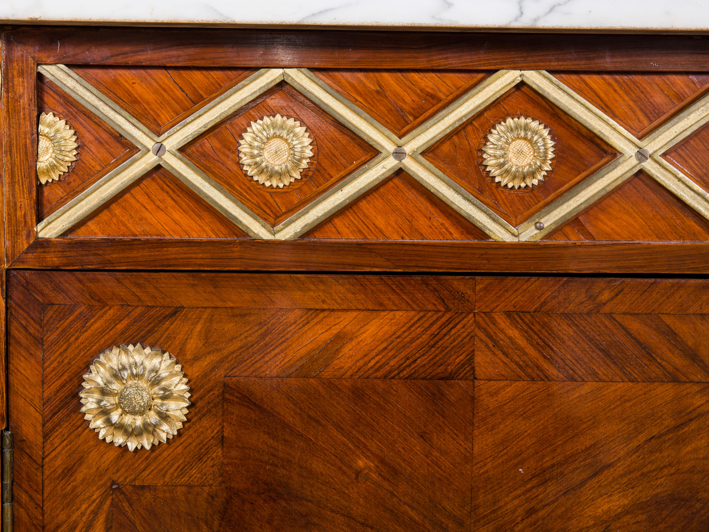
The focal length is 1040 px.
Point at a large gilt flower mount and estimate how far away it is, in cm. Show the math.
Pixel: (134, 396)
Endpoints: (81, 384), (187, 405)
Span in the image = sqrt((187 - 81)**2 + (405 - 384)**2) = 108 px
Physical span ~ 6.5 cm
Depth = focal length * physical span / span in the image = 1040 * 6.5 / 108 = 62.6 cm
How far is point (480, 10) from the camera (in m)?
0.590
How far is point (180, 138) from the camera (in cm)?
61.6
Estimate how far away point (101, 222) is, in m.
0.623
